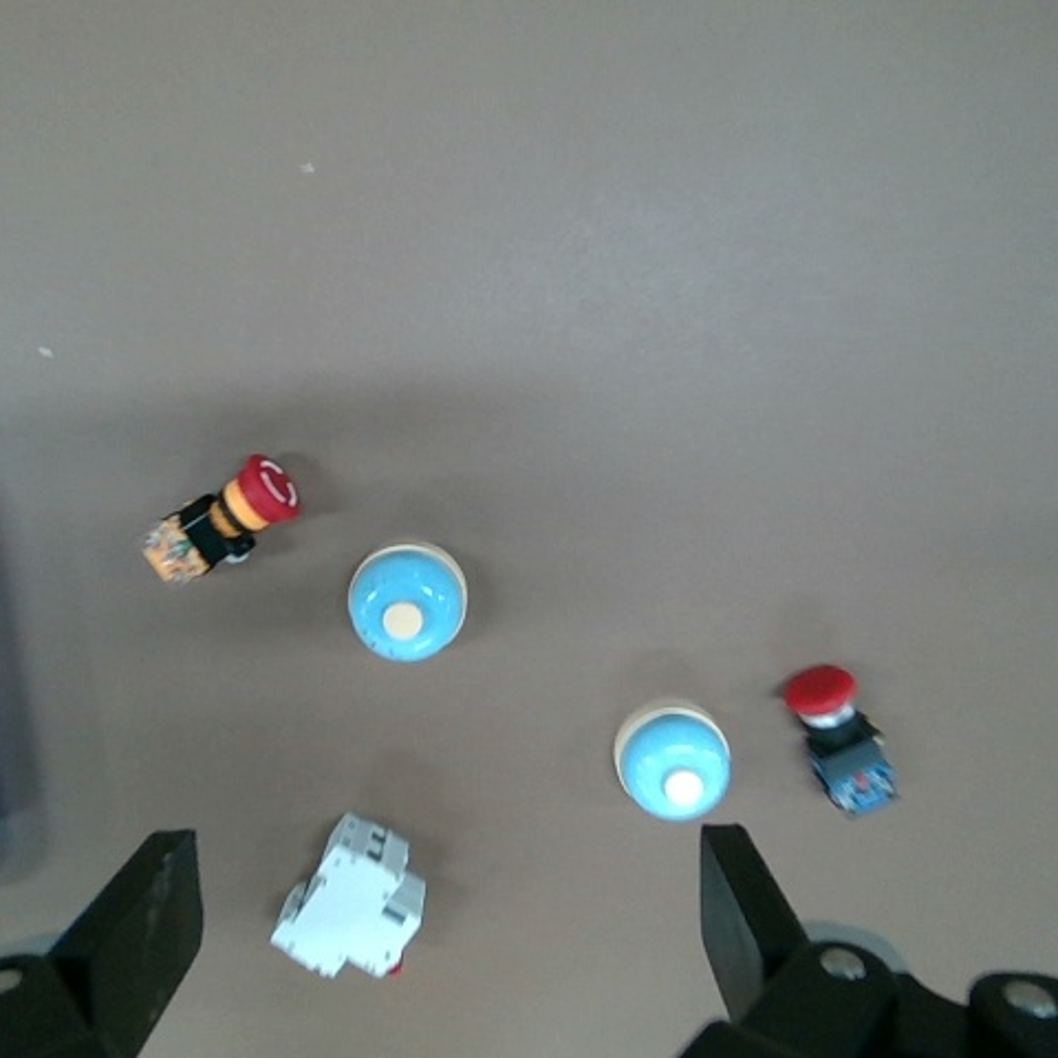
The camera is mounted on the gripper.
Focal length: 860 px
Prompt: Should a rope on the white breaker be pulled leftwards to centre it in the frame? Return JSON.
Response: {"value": "no"}

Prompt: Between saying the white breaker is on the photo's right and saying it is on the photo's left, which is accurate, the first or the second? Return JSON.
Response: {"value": "the second"}

